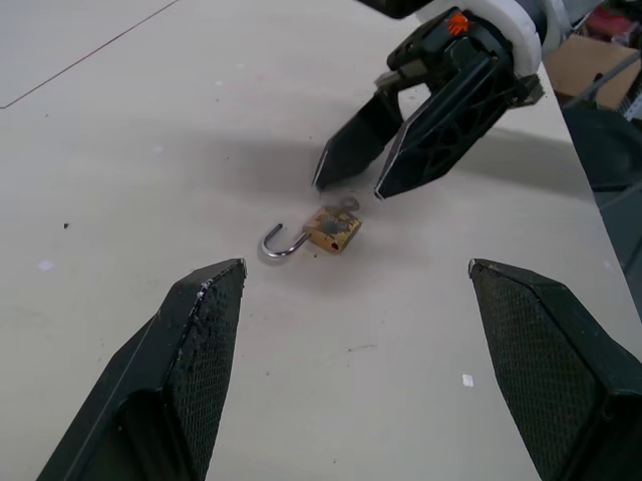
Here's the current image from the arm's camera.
<question>Locate the brass padlock with one point. (Use "NOT_FOUND" if it's out of view.)</question>
<answer>(333,230)</answer>
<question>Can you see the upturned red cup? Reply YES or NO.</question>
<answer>NO.</answer>
<question>Along the viewing direction, how far away is pixel (279,119) (m)?</question>
<answer>It's roughly 0.272 meters from the lens.</answer>
<question>Work out whether pixel (562,389) or pixel (235,99) is the more distant one.</question>
<answer>Pixel (235,99).</answer>
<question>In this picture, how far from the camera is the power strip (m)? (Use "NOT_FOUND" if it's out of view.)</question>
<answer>NOT_FOUND</answer>
